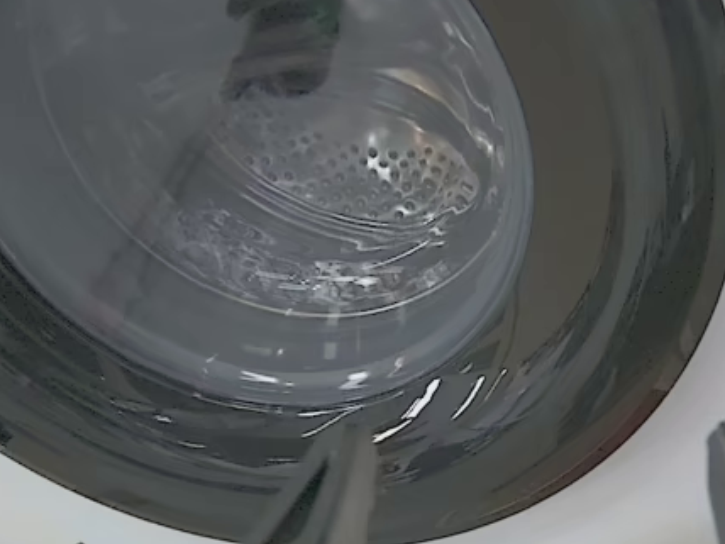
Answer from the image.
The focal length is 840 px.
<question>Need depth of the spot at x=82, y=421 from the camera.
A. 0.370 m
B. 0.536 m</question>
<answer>B</answer>
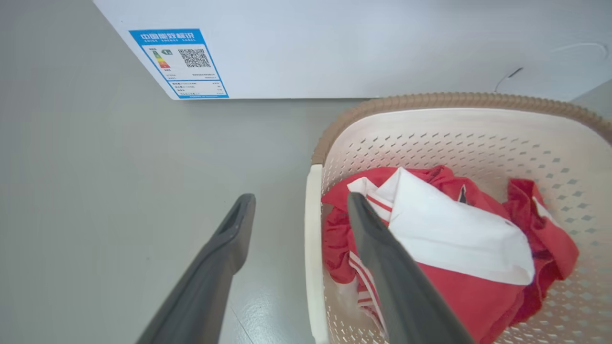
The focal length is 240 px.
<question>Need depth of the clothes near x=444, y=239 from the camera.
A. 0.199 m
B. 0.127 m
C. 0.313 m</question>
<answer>A</answer>
